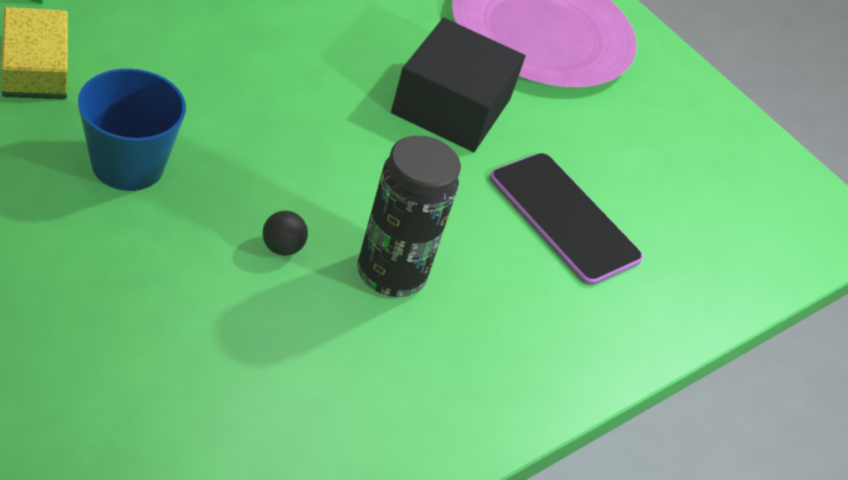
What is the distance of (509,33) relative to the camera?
56.28 inches

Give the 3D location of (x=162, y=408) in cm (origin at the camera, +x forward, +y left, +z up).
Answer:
(101.1, 20.4, -13.1)

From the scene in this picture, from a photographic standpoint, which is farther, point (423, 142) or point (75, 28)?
point (75, 28)

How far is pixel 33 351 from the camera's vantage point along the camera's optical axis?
3.350 feet

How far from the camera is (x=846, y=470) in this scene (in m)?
1.93

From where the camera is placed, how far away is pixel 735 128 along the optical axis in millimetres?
1409

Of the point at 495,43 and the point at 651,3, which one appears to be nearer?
the point at 495,43

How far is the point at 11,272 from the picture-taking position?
1068mm

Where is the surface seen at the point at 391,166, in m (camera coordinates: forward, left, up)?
(1.047, 0.026, 0.059)

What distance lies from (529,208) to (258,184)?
258 mm

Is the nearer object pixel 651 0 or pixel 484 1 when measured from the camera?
pixel 484 1

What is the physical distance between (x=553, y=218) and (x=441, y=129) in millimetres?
147

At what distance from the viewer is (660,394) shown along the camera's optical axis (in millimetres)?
1144

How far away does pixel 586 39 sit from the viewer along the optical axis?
4.767 feet

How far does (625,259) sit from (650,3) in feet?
5.04

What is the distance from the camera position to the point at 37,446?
3.167ft

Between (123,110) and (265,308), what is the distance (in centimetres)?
23.4

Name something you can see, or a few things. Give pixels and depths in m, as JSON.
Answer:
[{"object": "phone", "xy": [566, 218], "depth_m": 1.243}, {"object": "jar", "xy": [409, 215], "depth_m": 1.058}]
